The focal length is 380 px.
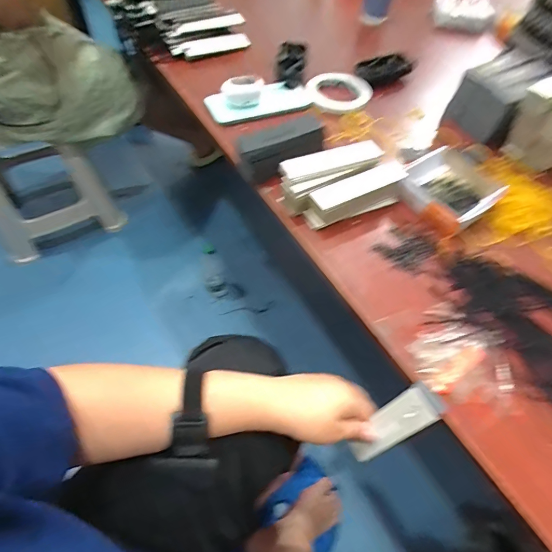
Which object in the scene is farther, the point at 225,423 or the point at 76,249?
the point at 76,249

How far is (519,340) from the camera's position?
0.394 meters

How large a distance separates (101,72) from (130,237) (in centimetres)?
57.9

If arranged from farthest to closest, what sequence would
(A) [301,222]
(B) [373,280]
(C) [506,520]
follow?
(C) [506,520] > (A) [301,222] > (B) [373,280]

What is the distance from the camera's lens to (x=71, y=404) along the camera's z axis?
0.333 meters

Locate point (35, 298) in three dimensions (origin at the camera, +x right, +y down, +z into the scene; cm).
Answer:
(-93.4, 8.5, 145.4)

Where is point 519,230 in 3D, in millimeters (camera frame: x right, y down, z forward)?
(315, -59, 485)

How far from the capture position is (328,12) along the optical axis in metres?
1.264

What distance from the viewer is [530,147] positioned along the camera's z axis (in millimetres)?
558

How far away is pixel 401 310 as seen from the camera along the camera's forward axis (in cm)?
40.6

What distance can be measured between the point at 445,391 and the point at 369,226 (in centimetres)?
21.9

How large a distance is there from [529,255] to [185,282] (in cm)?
101.7

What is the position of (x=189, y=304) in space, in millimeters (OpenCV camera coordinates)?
(-292, 96, 1267)

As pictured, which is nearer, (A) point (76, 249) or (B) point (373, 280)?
(B) point (373, 280)

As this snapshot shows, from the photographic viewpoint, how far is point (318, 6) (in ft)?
4.028

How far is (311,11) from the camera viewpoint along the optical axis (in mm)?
1234

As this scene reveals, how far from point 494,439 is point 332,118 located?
0.490 meters

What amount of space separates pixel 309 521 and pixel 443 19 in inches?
43.07

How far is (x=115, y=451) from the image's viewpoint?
351 millimetres

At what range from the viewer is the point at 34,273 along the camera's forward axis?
54.31 inches

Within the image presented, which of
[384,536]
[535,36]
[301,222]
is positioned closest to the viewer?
[301,222]

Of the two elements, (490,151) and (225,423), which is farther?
(490,151)

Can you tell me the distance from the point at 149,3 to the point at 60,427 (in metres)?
0.788
